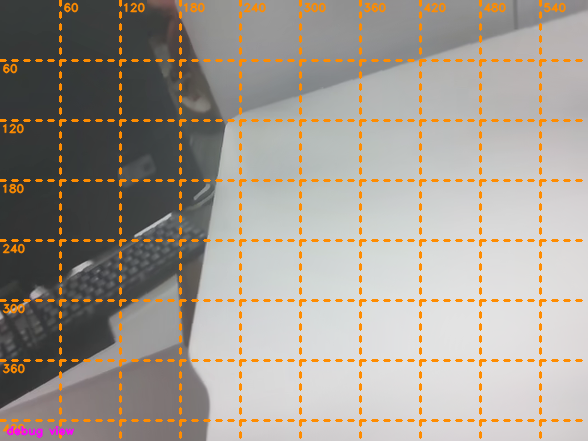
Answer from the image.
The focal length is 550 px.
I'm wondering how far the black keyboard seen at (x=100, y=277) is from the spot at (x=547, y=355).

690 mm.

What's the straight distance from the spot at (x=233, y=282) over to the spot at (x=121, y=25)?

360 mm.

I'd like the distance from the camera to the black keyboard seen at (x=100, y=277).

857 mm.

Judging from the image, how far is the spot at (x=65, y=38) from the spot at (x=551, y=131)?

510 mm.

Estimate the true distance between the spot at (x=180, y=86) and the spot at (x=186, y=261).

1652 mm.

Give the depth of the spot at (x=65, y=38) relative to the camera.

618 mm.

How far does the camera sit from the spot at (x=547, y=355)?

337 mm.

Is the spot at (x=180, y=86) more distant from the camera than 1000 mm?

Yes.

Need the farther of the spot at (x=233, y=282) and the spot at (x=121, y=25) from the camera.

The spot at (x=121, y=25).

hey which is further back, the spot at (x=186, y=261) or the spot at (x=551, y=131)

The spot at (x=186, y=261).

